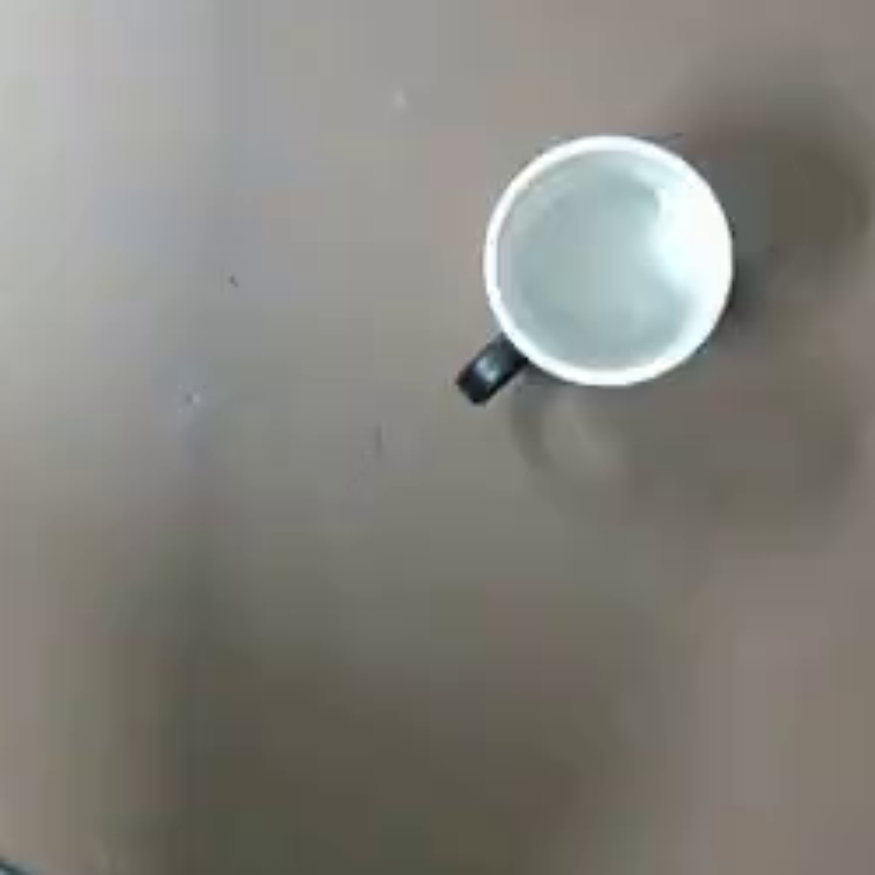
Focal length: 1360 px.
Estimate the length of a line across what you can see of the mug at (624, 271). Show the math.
Real span ≈ 9.7 cm
Edge pixels: (484, 271), (733, 271)
Span in pixels = 733 - 484 = 249 px
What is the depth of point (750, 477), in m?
0.612
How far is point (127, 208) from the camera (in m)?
0.597
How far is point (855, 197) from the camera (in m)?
0.606
